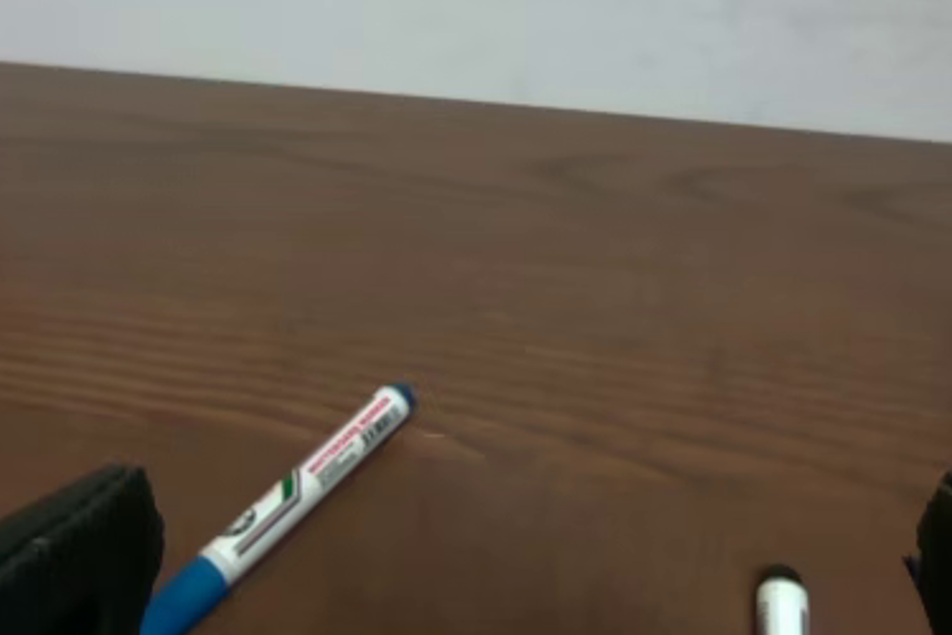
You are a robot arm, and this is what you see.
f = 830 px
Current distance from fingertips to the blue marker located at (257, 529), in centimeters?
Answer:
That's about 21.3 cm.
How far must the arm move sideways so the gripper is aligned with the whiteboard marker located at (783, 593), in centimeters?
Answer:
Should be 8.0 cm right.
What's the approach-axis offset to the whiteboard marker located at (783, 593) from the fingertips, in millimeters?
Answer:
The whiteboard marker located at (783, 593) is 111 mm ahead.
